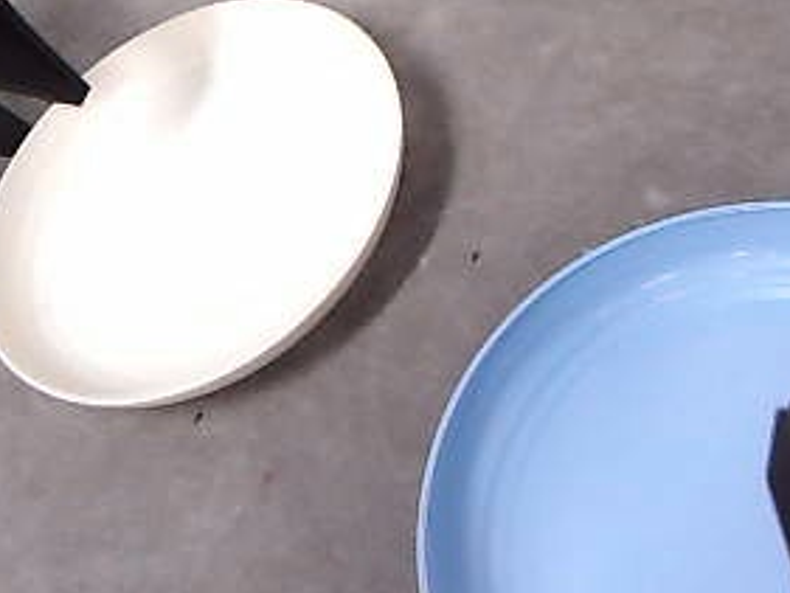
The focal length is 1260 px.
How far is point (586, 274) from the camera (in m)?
0.413
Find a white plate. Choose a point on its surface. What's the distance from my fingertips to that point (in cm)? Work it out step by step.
Where the fingertips would meet: pixel (313, 446), depth ≈ 12.3 cm
White plate: pixel (178, 223), depth ≈ 53.7 cm
Forward = object depth - fingertip depth = 53.7 - 12.3 = 41.4 cm
Right of the fingertips ≈ -5.4 cm
Down from the fingertips ≈ 0.5 cm
Straight-line distance = √(forward² + right² + down²) = √(41.4² + (-5.4)² + 0.5²) = 41.8 cm
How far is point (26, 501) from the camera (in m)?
0.493
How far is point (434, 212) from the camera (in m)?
0.483
